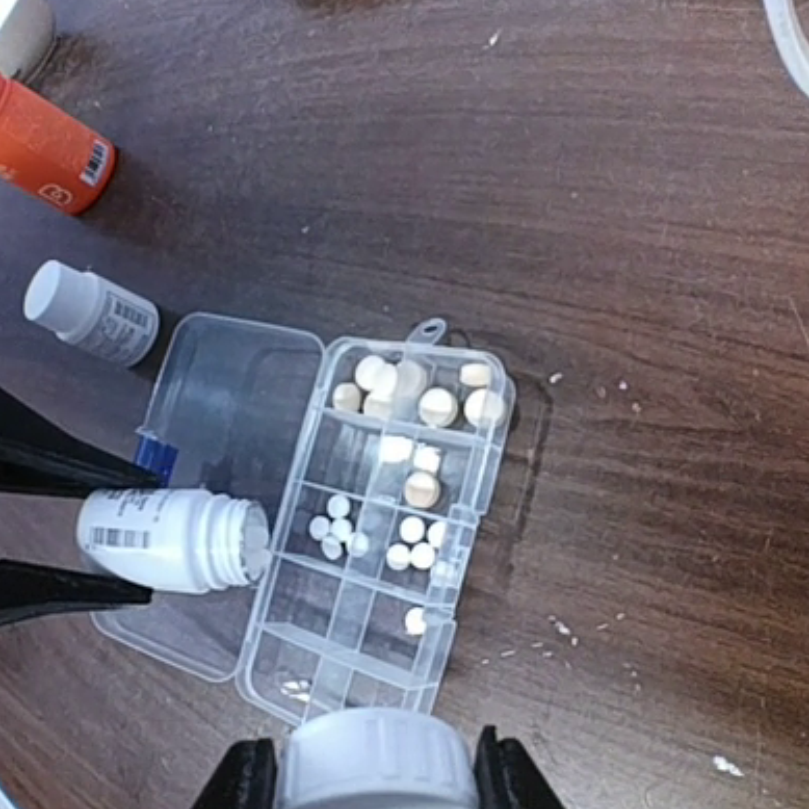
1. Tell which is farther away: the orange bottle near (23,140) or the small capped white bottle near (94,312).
the orange bottle
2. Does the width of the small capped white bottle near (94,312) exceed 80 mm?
no
